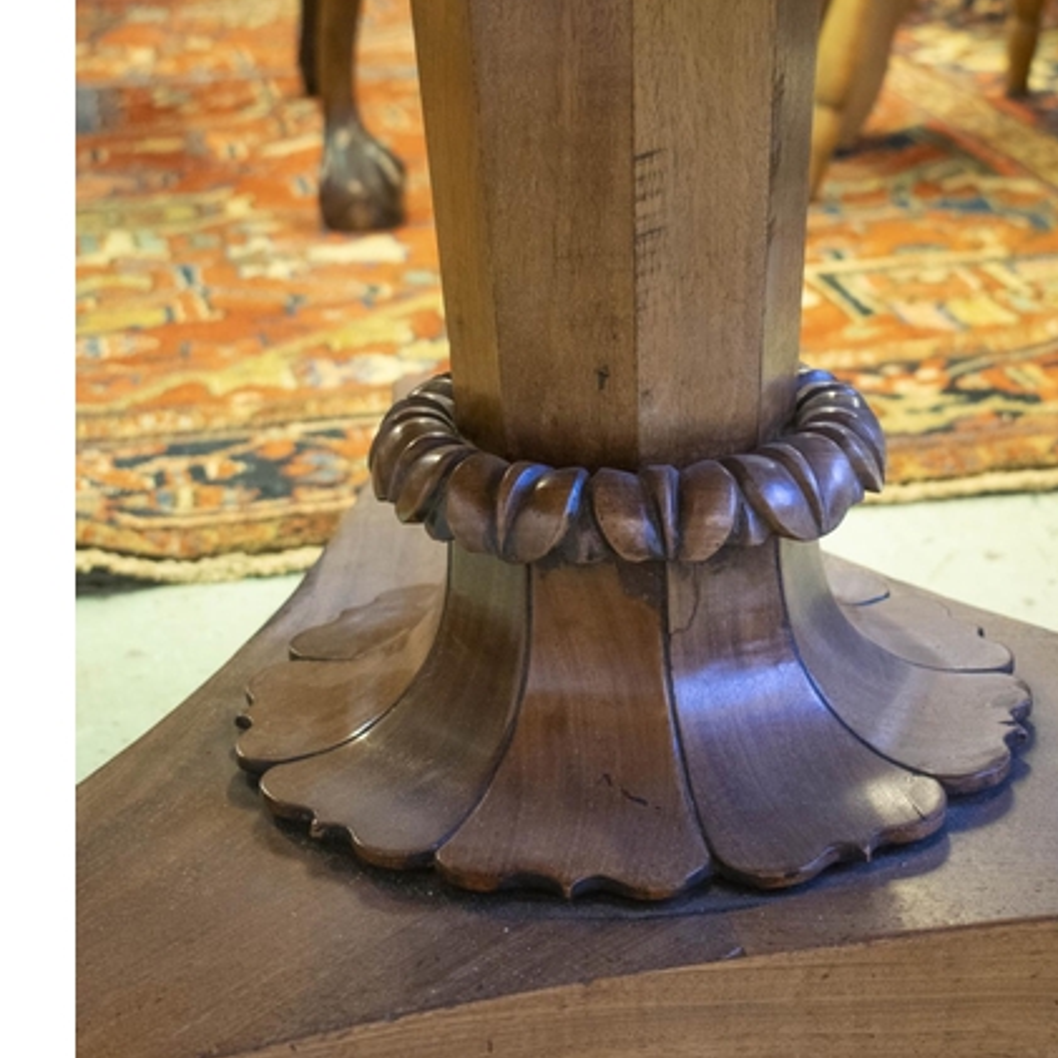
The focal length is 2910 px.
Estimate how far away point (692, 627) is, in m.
1.292
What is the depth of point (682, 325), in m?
1.250
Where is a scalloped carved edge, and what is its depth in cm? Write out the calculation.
Pixel: (627, 498)
Opposite edges: (375, 493), (883, 478)
Size in the image = √((883 − 375)² + (493 − 478)²) = 508 px
Real size ≈ 21.9 cm
Depth = focal length × real size / size in the image = 2910 × 21.9 / 508 = 125.5 cm
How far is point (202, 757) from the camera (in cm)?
138.6
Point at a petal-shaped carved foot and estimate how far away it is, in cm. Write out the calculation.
Pixel: (637, 722)
Opposite edges: (245, 737), (1029, 707)
Size in the image = √((1029 − 245)² + (737 − 707)²) = 785 px
Real size ≈ 35.1 cm
Depth = focal length × real size / size in the image = 2910 × 35.1 / 785 = 130.1 cm
